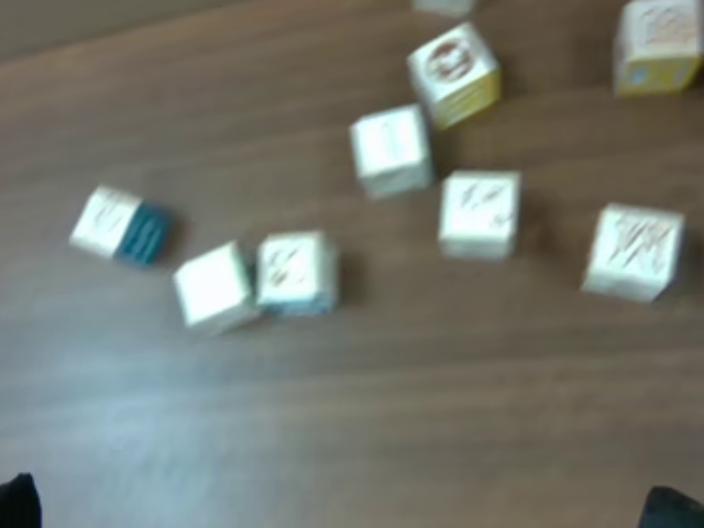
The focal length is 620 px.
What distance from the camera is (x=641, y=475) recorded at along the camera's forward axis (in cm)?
26.0

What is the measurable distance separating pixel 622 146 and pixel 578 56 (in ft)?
0.176

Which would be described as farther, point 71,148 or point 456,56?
point 71,148

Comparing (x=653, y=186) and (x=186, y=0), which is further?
(x=186, y=0)

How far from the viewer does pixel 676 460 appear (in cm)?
25.8

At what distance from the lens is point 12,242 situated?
1.225 feet

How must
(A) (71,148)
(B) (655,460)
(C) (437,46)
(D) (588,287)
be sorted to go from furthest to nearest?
(A) (71,148) > (C) (437,46) > (D) (588,287) > (B) (655,460)

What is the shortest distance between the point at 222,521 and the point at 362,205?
17.2cm

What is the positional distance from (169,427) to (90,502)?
57mm

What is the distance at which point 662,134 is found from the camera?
298 mm

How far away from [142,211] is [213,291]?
0.224 feet

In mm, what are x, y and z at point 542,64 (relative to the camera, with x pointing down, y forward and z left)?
(-102, 323, -97)

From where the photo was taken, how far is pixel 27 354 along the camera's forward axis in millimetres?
348

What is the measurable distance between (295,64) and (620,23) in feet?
0.559

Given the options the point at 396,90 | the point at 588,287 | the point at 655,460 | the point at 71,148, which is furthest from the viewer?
the point at 71,148

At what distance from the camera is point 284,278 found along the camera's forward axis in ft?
0.954

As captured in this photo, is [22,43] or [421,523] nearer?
[421,523]

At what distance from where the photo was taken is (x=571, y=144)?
12.09 inches

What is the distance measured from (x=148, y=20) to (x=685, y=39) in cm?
30.3

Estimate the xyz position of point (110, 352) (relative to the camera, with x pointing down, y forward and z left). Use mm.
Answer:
(49, 336, 133)

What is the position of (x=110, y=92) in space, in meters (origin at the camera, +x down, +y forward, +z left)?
(-0.106, 0.387, 0.151)

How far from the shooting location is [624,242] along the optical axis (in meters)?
0.259

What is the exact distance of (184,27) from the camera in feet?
1.271
